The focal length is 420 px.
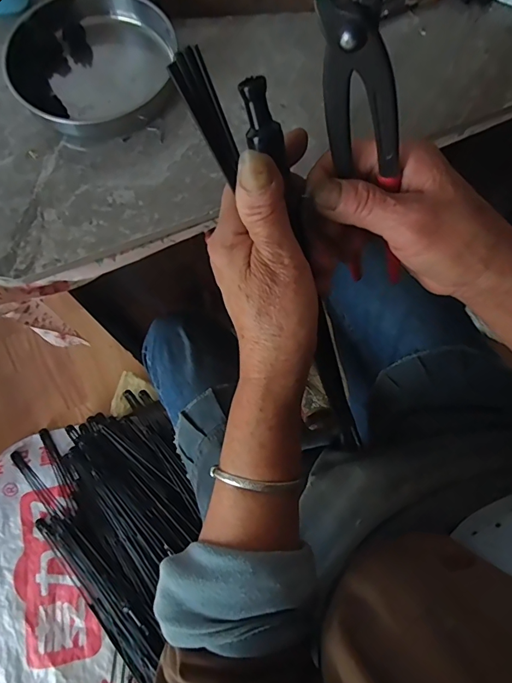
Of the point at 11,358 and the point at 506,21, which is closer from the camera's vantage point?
the point at 506,21

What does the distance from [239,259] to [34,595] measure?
3.506ft

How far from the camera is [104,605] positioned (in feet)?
2.942

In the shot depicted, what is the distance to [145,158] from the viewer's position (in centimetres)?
35.8

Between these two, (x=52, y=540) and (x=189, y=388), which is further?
(x=52, y=540)

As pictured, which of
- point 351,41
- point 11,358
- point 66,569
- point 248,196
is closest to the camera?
point 351,41

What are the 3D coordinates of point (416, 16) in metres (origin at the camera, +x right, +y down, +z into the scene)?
(0.153, -0.310, 0.410)

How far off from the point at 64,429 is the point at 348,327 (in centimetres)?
77.2

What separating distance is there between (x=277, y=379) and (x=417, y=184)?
5.10 inches

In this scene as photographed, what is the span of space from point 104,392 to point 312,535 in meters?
0.846

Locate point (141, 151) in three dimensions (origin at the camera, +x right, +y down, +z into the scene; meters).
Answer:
(-0.098, -0.162, 0.360)

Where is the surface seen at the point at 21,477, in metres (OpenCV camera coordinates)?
(-0.573, 0.333, 1.015)

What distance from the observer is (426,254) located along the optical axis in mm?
228

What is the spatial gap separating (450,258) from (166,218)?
21.6 cm

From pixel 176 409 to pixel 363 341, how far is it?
26.0 cm

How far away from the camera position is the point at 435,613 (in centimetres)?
18.3

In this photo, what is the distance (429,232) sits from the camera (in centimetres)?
22.0

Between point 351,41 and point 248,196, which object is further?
point 248,196

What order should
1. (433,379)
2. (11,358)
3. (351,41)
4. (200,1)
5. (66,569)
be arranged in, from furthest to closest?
(11,358)
(66,569)
(433,379)
(200,1)
(351,41)

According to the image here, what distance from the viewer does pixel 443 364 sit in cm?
49.3

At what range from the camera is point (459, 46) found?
1.323 feet

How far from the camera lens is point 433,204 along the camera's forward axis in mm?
219

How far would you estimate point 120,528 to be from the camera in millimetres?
894
